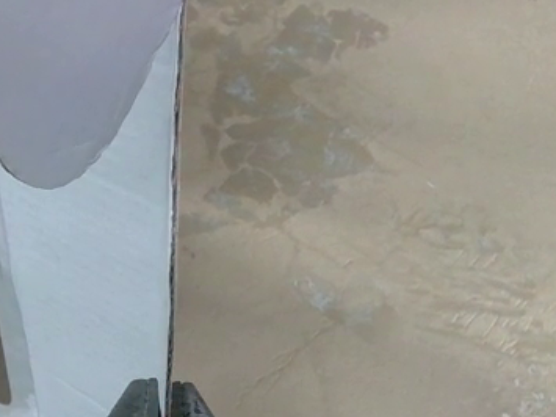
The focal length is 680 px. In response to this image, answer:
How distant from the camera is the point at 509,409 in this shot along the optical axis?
1.020 feet

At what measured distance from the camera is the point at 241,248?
358mm

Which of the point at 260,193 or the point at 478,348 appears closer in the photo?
the point at 478,348

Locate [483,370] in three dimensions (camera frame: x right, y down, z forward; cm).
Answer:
(9.2, 7.4, 32.0)

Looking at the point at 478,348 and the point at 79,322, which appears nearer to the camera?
the point at 79,322

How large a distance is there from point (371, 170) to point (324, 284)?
6.8cm

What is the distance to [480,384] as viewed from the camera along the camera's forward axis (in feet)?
1.039

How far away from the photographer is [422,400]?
316 millimetres

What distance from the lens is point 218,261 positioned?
0.356 metres

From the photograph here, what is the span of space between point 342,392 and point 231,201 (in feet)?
0.387

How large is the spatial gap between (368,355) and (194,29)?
22.6 centimetres

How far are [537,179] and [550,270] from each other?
48 millimetres

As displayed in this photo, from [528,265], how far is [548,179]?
4.8 cm

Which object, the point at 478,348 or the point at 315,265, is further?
the point at 315,265

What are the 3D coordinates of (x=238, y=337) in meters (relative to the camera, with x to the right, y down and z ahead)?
(-0.020, 0.065, 0.337)

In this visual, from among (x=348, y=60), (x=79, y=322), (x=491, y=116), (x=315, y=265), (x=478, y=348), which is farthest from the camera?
(x=348, y=60)

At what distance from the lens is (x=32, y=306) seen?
0.657 ft

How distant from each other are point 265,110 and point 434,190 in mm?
103

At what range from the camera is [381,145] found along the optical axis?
1.240ft

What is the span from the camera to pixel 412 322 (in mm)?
333

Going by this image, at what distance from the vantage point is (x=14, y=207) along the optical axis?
0.181 m

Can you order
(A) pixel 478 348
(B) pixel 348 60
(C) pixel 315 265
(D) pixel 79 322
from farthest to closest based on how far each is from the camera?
(B) pixel 348 60
(C) pixel 315 265
(A) pixel 478 348
(D) pixel 79 322

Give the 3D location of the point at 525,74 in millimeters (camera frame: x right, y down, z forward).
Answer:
(127, -69, 389)
